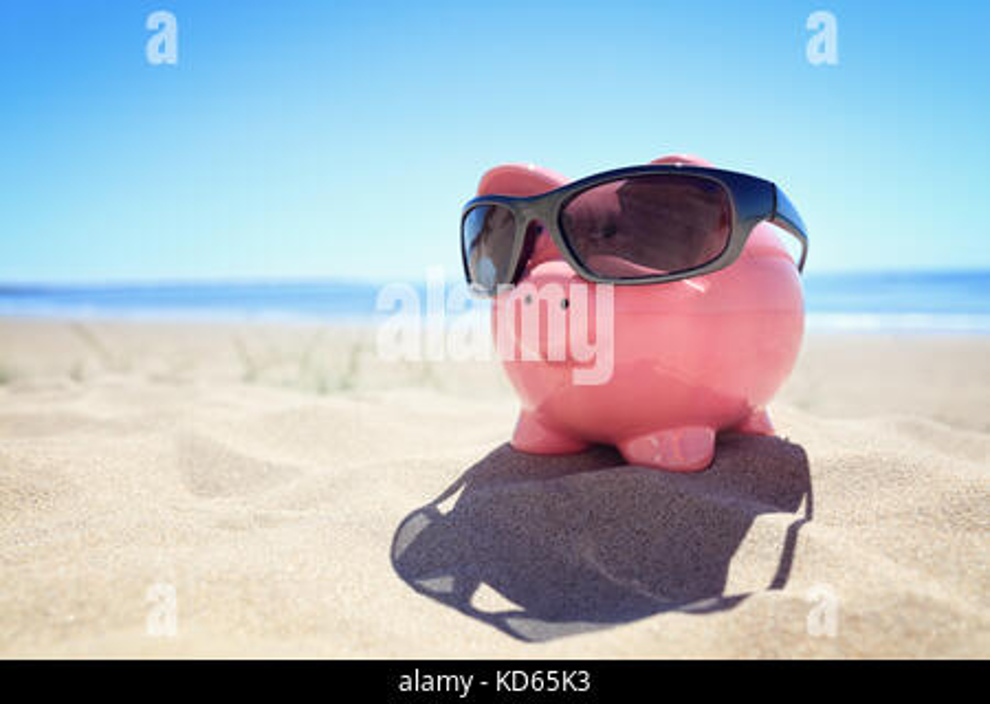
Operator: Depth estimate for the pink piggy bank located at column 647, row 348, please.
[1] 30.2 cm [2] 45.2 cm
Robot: 1
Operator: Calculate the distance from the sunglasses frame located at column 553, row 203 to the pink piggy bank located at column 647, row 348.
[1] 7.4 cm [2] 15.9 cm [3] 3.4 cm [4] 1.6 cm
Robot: 1
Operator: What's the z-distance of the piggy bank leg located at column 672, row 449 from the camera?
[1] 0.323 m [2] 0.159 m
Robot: 1
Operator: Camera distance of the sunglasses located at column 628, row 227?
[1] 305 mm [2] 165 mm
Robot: 1
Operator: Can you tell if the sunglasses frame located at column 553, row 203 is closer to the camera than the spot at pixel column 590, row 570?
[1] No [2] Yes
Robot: 1
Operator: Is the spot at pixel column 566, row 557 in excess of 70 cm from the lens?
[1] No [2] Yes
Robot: 1
